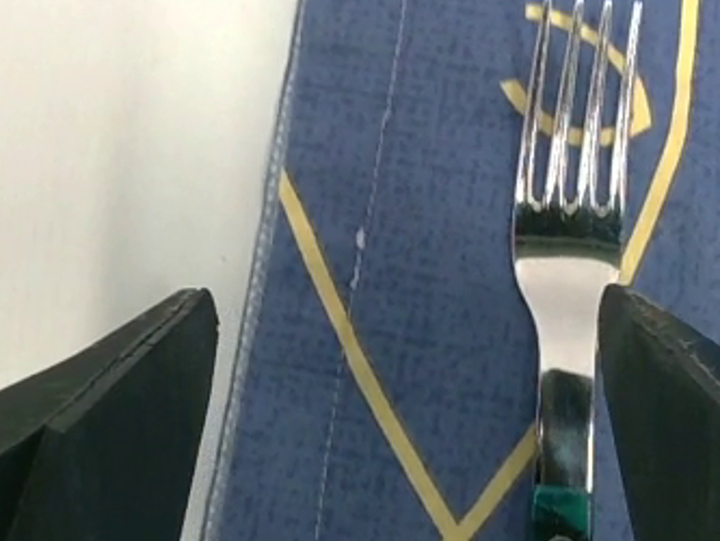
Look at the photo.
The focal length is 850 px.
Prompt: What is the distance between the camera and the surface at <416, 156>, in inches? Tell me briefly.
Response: The depth of the surface at <416, 156> is 7.2 inches.

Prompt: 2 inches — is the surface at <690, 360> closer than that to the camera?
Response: No.

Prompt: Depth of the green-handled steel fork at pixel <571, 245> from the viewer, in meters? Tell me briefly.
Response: The range from the camera to the green-handled steel fork at pixel <571, 245> is 0.178 meters.

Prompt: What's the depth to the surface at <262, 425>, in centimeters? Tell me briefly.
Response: The camera sees the surface at <262, 425> at a depth of 17.7 centimeters.

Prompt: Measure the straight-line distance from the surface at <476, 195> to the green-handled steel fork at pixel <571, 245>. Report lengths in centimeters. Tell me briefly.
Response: Straight-line distance, the surface at <476, 195> to the green-handled steel fork at pixel <571, 245>: 2.3 centimeters.

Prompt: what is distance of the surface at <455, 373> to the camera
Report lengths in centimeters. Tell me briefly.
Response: The surface at <455, 373> has a depth from the camera of 17.6 centimeters.

